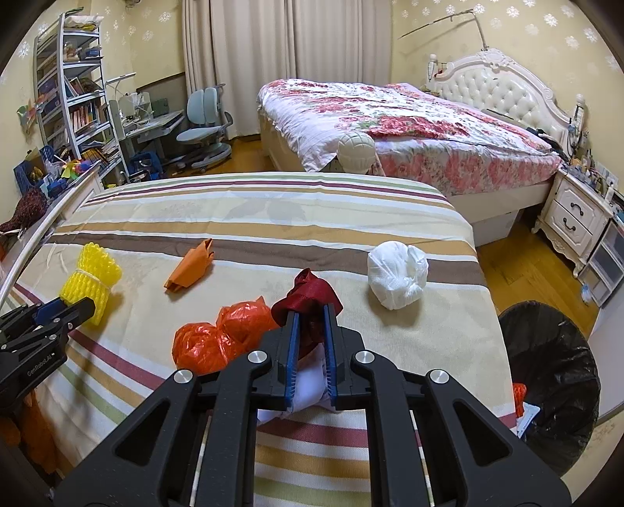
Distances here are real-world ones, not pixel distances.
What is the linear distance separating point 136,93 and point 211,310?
101.07 inches

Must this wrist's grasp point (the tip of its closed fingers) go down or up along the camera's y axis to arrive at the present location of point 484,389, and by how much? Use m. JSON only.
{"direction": "down", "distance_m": 0.061}

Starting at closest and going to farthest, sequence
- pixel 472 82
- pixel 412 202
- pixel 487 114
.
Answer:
1. pixel 412 202
2. pixel 487 114
3. pixel 472 82

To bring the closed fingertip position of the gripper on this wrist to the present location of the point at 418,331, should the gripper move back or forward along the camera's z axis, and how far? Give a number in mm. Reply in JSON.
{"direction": "forward", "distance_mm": 30}

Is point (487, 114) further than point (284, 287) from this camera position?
Yes

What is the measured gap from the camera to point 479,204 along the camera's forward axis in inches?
33.25

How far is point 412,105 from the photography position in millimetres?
1098

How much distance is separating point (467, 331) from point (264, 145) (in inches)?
91.37

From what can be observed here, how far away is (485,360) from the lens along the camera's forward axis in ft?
0.437

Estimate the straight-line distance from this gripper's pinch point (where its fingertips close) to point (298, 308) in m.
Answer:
0.021

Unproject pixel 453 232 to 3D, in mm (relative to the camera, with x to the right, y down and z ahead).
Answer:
(164, -22, 244)

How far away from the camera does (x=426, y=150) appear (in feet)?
1.956

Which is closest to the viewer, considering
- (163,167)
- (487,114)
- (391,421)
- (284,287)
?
(391,421)

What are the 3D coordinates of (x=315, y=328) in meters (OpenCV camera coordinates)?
(0.001, 0.038, 0.114)

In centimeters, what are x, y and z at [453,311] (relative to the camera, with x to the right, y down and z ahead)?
(11.5, 4.9, 16.9)

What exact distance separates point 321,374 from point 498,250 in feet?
4.882

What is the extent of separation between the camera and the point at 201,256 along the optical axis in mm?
196

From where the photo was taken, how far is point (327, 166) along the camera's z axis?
0.575 m

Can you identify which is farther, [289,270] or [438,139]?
[438,139]

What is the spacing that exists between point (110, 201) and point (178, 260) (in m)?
0.331

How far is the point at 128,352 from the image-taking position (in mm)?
141

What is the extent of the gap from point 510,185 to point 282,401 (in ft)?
4.182

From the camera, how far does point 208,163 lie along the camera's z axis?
6.497 feet

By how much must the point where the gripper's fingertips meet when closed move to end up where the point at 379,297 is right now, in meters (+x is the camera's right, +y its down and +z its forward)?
(0.048, -0.003, 0.041)

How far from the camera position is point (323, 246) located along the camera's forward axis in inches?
9.02

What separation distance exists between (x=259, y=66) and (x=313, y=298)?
2.865 meters

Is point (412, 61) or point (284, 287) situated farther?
point (412, 61)
